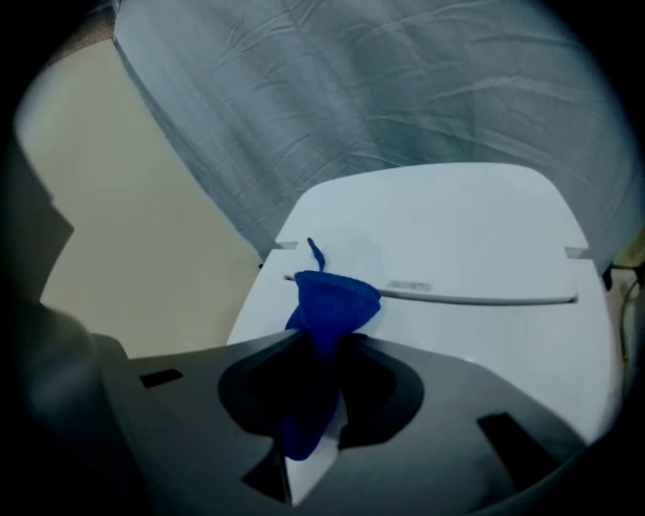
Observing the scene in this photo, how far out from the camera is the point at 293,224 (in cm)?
23.1

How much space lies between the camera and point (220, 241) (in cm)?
71.1

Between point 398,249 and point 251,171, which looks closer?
point 398,249

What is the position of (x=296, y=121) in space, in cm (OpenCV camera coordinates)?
(-6.1, -29.9, 27.5)

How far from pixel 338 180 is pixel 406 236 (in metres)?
0.162

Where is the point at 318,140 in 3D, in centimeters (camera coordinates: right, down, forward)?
(-1.2, -25.9, 30.0)

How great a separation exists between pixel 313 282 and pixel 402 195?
14.7 centimetres

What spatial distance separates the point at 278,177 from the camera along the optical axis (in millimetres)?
436

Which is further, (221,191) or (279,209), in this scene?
(221,191)

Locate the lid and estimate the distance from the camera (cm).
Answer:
(443, 332), 8.4 cm

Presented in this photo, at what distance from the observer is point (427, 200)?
0.476ft

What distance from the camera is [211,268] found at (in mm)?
666

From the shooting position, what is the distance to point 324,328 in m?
0.098

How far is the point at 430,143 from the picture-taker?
0.706 feet

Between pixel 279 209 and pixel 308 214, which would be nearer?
pixel 308 214

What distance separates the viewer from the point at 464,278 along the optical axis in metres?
0.094

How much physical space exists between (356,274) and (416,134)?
29.3 centimetres

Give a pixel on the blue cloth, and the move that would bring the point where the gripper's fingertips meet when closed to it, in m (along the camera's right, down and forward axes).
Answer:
[326, 324], offset (0.008, -0.005, -0.007)

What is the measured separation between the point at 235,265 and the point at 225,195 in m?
0.382
